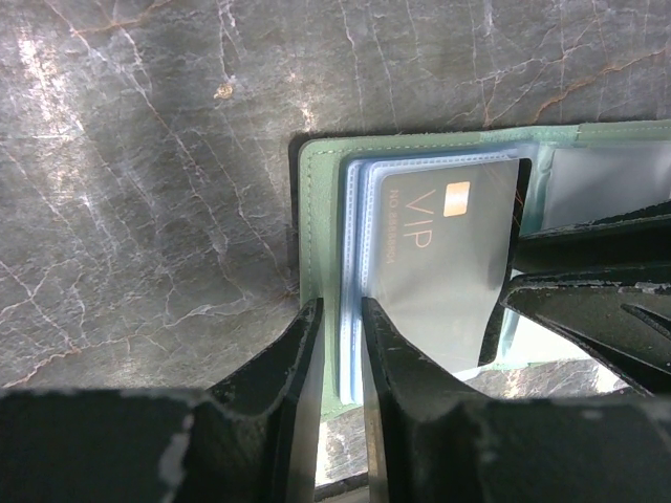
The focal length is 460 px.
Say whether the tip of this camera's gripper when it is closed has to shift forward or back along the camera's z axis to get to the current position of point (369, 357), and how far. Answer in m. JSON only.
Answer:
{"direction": "back", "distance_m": 0.053}

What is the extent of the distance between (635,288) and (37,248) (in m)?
0.161

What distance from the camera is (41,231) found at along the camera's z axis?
11.6cm

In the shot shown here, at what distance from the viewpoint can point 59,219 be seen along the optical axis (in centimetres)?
11.6

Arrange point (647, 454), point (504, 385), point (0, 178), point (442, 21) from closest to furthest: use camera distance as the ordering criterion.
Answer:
point (647, 454) < point (0, 178) < point (442, 21) < point (504, 385)

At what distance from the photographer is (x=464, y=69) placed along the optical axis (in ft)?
0.452

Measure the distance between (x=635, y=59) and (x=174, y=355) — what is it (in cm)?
18.8

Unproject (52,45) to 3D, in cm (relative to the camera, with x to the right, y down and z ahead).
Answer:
(-6.3, -4.6, 10.2)

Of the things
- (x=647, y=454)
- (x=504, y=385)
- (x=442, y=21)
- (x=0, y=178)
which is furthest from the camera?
(x=504, y=385)

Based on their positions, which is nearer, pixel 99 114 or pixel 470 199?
pixel 99 114

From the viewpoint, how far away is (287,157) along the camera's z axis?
13.0cm

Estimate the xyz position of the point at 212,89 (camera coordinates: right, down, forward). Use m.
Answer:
(-0.031, -0.041, 0.116)

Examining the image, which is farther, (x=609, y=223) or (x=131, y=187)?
(x=609, y=223)

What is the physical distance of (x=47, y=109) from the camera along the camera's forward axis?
0.348 feet

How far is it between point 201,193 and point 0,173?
4.6 centimetres

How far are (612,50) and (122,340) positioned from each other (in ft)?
0.612

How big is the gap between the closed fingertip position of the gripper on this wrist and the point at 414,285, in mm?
26

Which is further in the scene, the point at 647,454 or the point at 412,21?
the point at 412,21

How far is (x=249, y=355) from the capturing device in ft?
0.499

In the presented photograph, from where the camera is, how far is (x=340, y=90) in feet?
0.418

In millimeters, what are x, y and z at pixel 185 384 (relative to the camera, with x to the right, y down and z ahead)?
(-49, 43, 148)

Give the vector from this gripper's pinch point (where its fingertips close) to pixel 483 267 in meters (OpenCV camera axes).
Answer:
(0.051, -0.013, 0.012)

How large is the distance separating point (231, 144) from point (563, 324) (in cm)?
11.8

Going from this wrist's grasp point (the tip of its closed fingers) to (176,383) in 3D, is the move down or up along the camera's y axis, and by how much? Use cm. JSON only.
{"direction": "down", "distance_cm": 2.3}

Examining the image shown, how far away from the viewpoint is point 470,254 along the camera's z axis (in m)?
0.156

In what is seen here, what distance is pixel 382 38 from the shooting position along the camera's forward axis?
12.5 centimetres

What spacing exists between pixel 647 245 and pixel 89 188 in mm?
164
